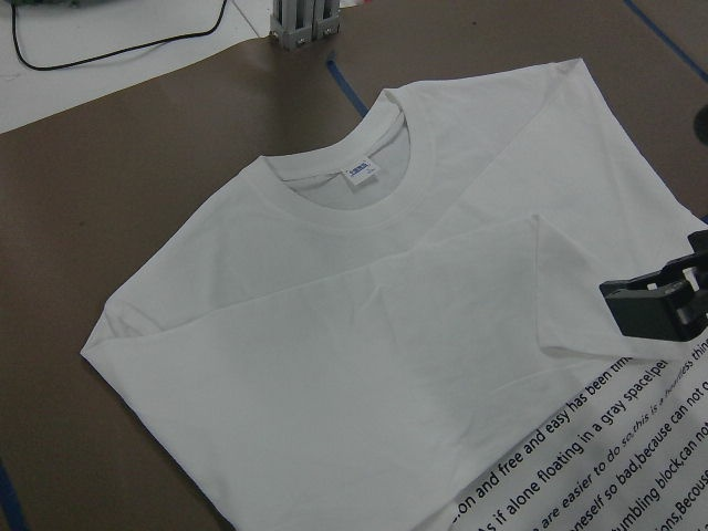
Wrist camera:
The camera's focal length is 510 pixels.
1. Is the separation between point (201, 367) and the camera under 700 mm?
yes
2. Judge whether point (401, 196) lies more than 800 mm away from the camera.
no
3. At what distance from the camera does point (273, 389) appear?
389 mm
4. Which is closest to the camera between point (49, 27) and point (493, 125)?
point (493, 125)
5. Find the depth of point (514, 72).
560 mm
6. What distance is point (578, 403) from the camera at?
417 mm
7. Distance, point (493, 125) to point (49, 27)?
554 mm
